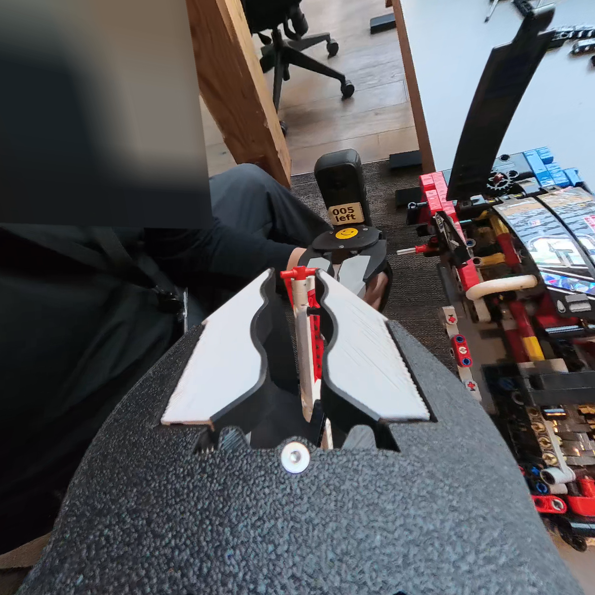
[request] Pick the nearer of the surface at (62, 500) and the surface at (471, 467).
[reply] The surface at (471, 467).
[request] Is the separation between the surface at (445, 389) and the camera under 4 centimetres? True or false?
[reply] False.
[request] In terms of depth, which comes first from the camera: the surface at (245, 378) or the surface at (456, 57)?
[reply] The surface at (245, 378).
[request] Tell me if the surface at (4, 347) is beyond 8.4 centimetres from the camera. True or false?
[reply] True.
[request] What's the distance to the surface at (398, 264) from the camera position? A rough figure will do.
[reply] 93 centimetres.
